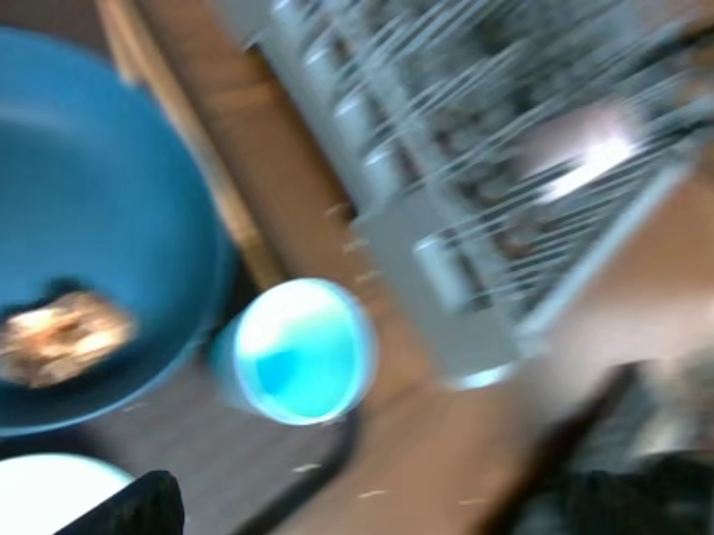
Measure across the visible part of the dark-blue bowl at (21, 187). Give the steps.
Physical size ~ 20.1 cm
Edges: (33, 34), (33, 430)
Size in the image = 430 - 34 = 396 px
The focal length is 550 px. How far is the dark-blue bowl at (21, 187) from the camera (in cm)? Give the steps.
Depth = focal length * physical size / size in the image = 550 * 20.1 / 396 = 27.9 cm
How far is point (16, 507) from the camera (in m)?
0.26
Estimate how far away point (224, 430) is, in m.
0.35
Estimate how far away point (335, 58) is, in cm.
37.2
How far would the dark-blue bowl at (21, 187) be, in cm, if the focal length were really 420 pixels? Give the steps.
Depth = focal length * physical size / size in the image = 420 * 20.1 / 396 = 21.3 cm
